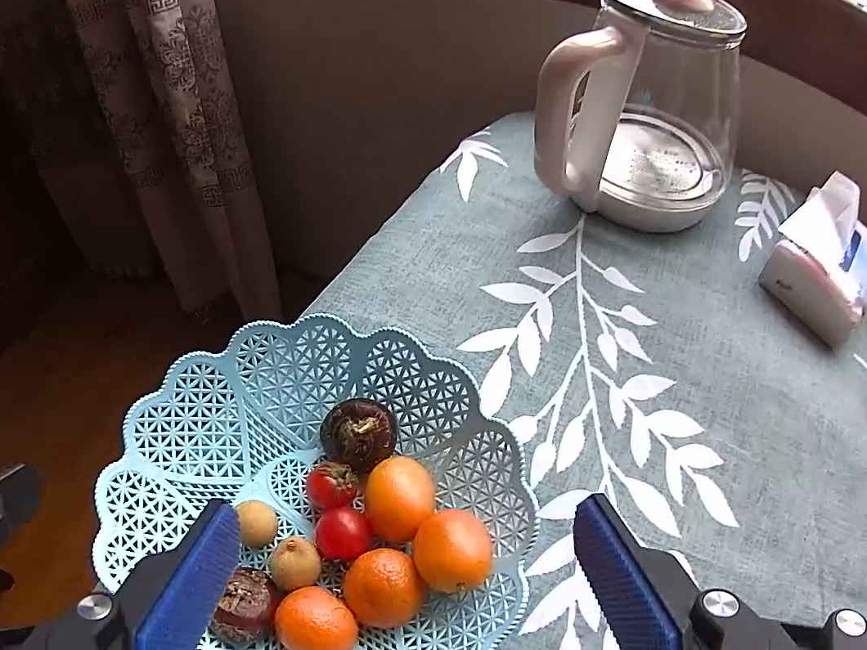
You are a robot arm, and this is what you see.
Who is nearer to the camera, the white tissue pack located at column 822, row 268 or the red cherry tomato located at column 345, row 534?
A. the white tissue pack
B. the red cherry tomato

B

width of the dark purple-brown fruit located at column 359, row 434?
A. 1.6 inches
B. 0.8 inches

A

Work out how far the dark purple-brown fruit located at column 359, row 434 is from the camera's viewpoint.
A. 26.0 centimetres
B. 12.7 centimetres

A

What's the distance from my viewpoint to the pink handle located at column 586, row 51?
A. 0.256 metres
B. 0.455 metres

A

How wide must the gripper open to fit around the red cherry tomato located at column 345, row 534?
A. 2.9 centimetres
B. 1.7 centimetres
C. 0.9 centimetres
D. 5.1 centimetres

A

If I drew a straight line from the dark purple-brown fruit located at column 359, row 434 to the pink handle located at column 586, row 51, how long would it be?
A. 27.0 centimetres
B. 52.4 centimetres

A

